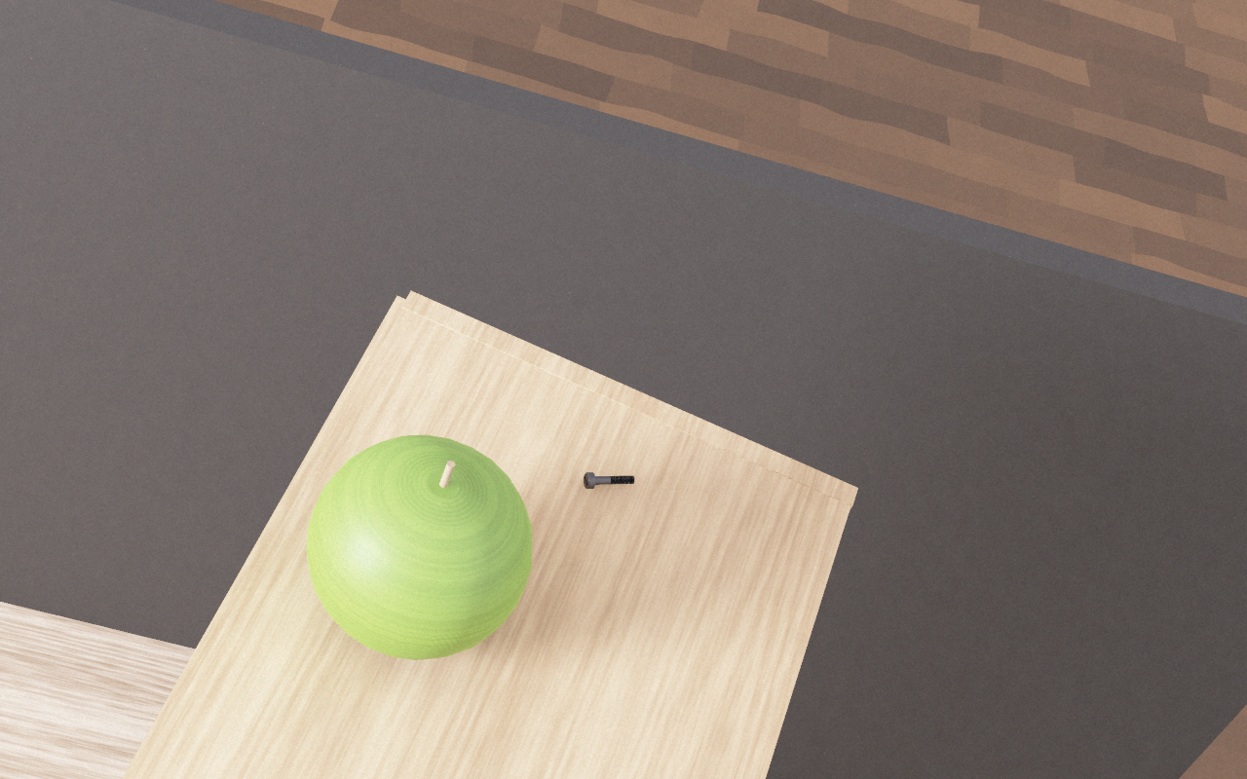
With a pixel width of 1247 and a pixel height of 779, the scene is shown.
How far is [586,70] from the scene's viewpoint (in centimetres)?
297.3

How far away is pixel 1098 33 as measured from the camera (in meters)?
3.372

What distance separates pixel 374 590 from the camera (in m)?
0.656

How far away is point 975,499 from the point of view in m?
1.199

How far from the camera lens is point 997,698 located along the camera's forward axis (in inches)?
52.40

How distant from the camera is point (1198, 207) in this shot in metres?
3.164

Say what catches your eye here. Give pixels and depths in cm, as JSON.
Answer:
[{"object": "bolt", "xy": [605, 480], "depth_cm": 76.3}]

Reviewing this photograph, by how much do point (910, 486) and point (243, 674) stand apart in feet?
1.924

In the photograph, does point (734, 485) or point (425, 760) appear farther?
point (734, 485)

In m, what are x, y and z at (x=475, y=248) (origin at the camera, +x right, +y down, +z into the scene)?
(-0.073, -0.070, 1.096)

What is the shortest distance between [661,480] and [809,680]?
1.920 feet

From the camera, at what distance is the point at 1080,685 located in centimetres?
131.3

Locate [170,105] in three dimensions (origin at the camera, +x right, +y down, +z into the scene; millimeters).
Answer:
(-214, -134, 1045)

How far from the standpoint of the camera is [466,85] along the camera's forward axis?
40.72 inches

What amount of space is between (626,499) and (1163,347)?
0.433m

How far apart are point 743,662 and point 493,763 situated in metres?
0.099

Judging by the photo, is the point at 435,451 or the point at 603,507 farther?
the point at 603,507

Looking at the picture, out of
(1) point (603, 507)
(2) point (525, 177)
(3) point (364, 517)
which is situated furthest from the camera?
(2) point (525, 177)
